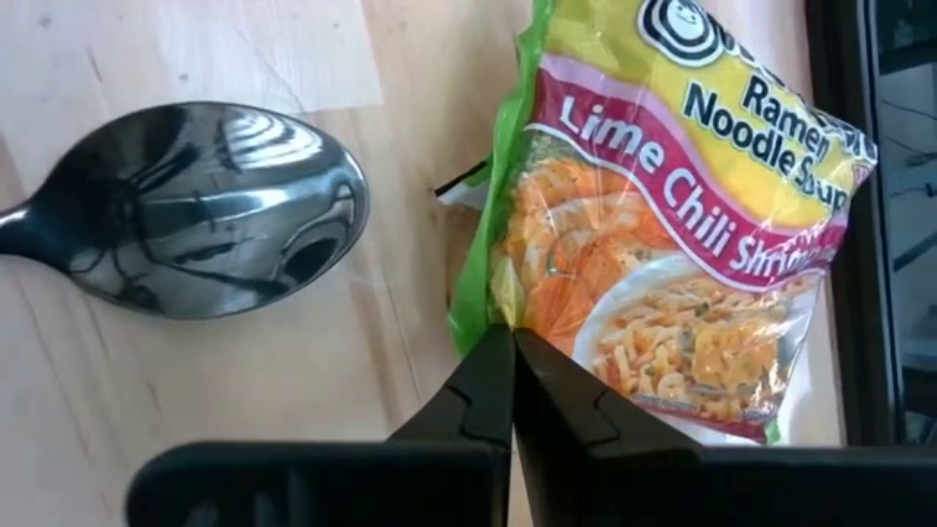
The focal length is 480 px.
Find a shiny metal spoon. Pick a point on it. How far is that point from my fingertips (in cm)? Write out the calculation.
Where the fingertips would meet: at (514, 346), depth: about 10.9 cm
Shiny metal spoon: at (192, 212), depth: about 7.9 cm
Ahead = object depth - fingertip depth = 7.9 - 10.9 = -3.0 cm
Right of the fingertips: about -5.6 cm
Down from the fingertips: about -2.7 cm
Straight-line distance = sqrt(ahead^2 + right^2 + down^2) = sqrt((-3.0)^2 + (-5.6)^2 + (-2.7)^2) = 6.9 cm
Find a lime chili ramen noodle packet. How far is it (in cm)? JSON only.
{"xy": [674, 233], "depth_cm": 11.5}
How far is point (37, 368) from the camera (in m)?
0.079
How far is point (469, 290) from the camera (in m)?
0.106
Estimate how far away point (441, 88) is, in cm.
11.9
